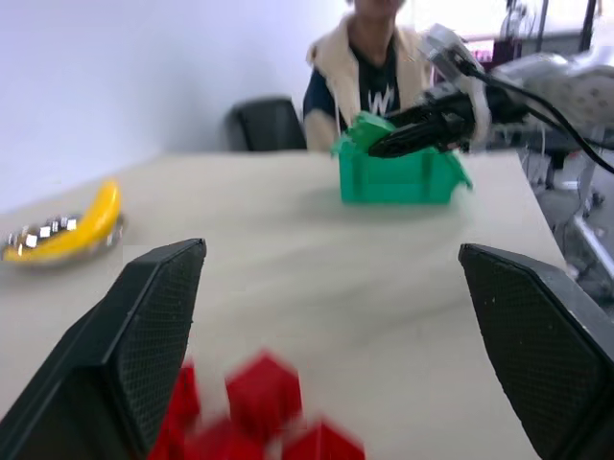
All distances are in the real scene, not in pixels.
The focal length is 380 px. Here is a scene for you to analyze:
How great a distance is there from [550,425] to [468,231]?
38.5 cm

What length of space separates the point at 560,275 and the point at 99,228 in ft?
1.545

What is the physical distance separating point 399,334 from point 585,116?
253mm

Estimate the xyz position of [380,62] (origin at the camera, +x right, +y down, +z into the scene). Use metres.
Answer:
(0.180, -0.415, 0.922)

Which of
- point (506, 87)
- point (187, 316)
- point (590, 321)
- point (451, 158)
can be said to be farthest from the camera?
point (451, 158)

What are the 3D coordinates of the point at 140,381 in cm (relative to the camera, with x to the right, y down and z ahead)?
(-2.8, 2.6, 6.4)

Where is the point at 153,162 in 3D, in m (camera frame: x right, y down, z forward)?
(-0.344, -0.156, 0.847)

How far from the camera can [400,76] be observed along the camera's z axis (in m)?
0.934

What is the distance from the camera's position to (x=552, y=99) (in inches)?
13.17

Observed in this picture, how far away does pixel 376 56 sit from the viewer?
91.6 cm

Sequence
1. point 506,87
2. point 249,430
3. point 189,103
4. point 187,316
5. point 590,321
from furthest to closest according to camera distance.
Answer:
point 189,103 → point 506,87 → point 249,430 → point 187,316 → point 590,321

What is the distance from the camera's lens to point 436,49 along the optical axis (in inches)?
13.71

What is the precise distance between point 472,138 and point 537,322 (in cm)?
34.1

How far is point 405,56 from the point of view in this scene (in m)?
0.928

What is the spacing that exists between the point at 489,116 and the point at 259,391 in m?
0.319

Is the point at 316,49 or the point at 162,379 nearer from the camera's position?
the point at 162,379

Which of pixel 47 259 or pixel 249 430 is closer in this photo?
pixel 249 430

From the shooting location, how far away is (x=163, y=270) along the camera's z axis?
7.4 centimetres

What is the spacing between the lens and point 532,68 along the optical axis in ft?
1.131

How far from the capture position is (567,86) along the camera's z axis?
324mm

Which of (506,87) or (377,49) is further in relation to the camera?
(377,49)

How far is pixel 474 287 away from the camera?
0.095 m
